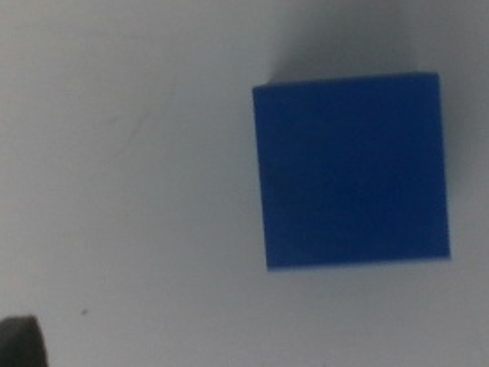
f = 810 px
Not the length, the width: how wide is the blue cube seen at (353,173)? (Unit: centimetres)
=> ~4.5 cm.
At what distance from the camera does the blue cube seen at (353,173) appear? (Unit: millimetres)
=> ~199 mm.
